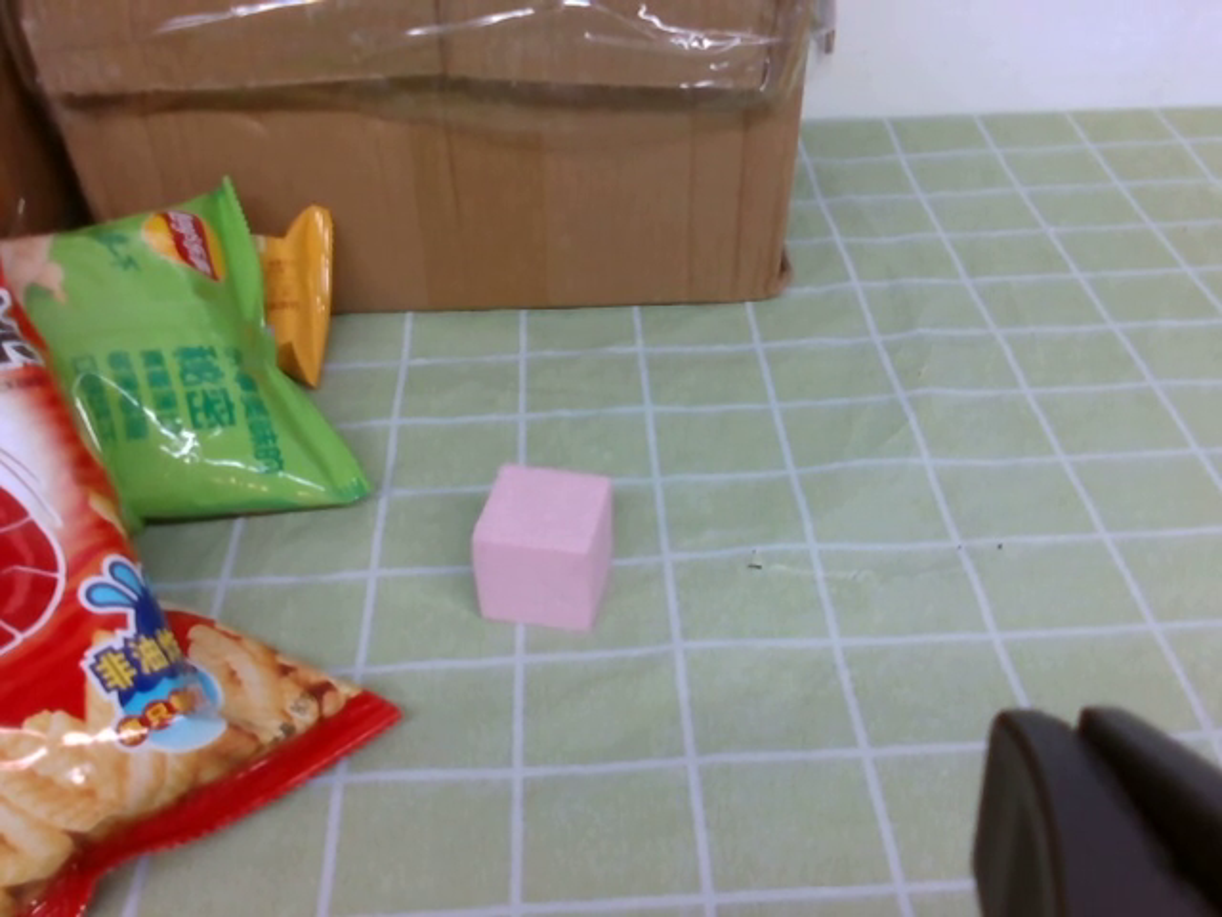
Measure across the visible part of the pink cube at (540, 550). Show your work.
True span: about 4.9 cm
Opposite edges: (531, 623), (552, 471)
Apparent span = sqrt((552 - 531)^2 + (623 - 471)^2) = 153 px
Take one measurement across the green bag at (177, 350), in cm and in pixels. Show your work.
True span: about 11.3 cm
Opposite edges: (117, 220), (252, 513)
Apparent span = sqrt((252 - 117)^2 + (513 - 220)^2) = 323 px
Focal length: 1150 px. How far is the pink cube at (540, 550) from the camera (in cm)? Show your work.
Depth = focal length * true span / apparent span = 1150 * 4.9 / 153 = 36.8 cm
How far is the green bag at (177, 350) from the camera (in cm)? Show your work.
Depth = focal length * true span / apparent span = 1150 * 11.3 / 323 = 40.2 cm
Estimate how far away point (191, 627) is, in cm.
34.1
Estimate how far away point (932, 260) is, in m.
0.549
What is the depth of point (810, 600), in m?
0.380
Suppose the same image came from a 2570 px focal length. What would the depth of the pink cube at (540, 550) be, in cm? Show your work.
Depth = focal length * true span / apparent span = 2570 * 4.9 / 153 = 82.3 cm
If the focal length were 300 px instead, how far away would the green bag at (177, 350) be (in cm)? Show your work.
Depth = focal length * true span / apparent span = 300 * 11.3 / 323 = 10.5 cm
